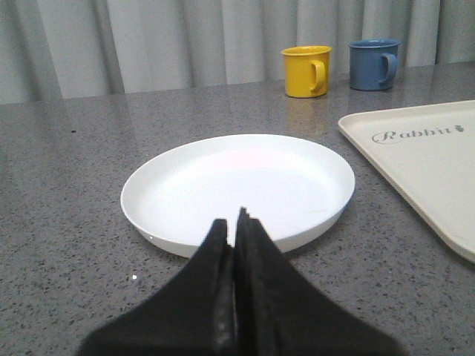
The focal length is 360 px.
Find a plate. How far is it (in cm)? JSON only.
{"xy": [237, 189], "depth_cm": 31.8}
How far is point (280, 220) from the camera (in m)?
0.27
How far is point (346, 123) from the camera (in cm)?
42.4
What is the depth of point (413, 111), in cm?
43.0
